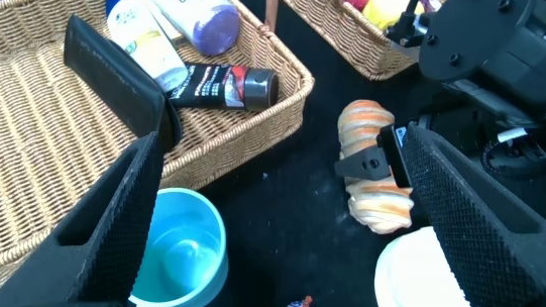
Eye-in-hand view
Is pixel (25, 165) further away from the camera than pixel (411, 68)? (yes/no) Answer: No.
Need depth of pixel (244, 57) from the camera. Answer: About 42.0 cm.
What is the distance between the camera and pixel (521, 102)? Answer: About 18.9 cm.
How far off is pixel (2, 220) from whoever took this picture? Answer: About 29.7 cm.
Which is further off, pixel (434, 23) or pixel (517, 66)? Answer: Pixel (434, 23).
